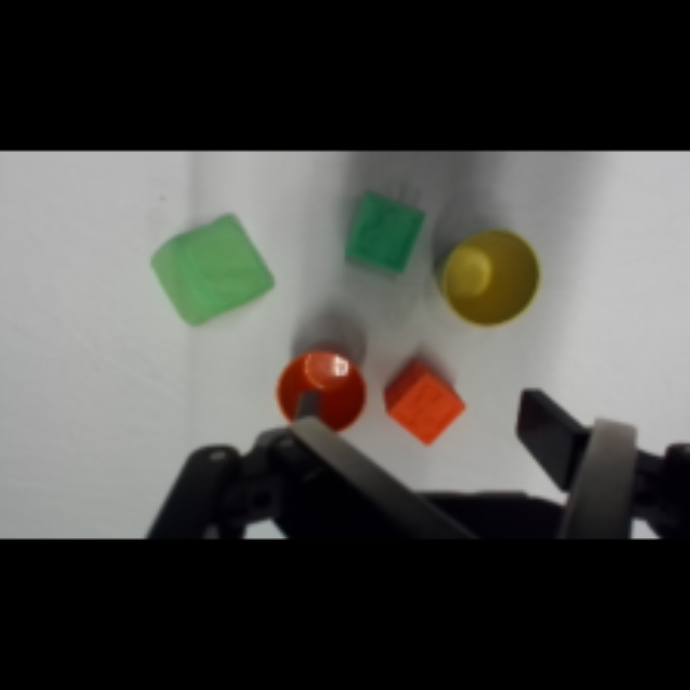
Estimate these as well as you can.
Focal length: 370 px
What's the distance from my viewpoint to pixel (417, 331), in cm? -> 39.8 centimetres
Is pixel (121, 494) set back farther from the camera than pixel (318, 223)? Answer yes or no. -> Yes
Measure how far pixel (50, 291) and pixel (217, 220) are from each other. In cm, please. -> 19.9 centimetres
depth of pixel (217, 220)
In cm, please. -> 36.3 centimetres
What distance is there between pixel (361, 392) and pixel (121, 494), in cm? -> 33.1 centimetres
